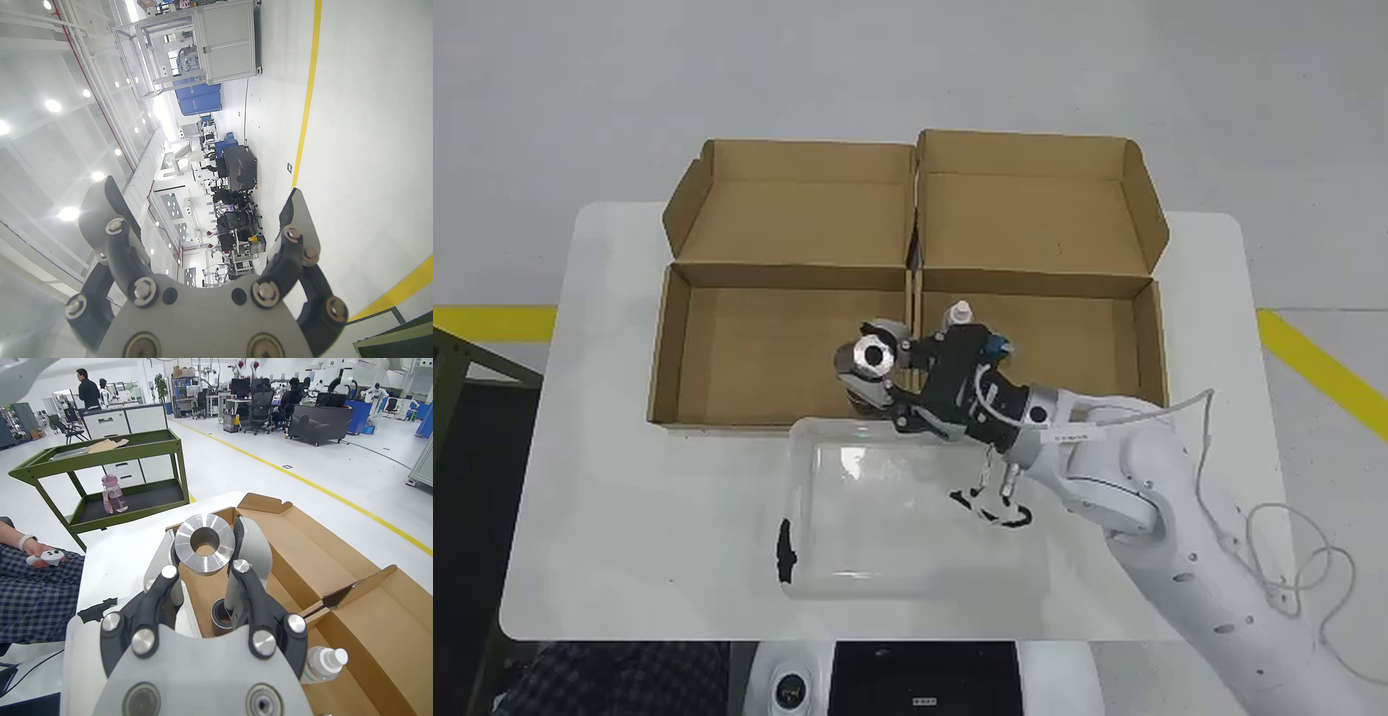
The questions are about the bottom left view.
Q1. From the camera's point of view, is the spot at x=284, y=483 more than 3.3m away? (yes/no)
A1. No

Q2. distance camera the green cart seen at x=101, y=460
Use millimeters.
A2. 665mm

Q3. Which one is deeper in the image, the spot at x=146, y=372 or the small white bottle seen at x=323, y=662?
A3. The spot at x=146, y=372

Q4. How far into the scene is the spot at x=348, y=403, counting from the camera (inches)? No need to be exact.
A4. 113in

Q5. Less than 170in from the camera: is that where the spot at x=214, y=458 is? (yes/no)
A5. Yes

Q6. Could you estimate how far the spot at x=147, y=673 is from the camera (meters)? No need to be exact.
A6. 0.05m

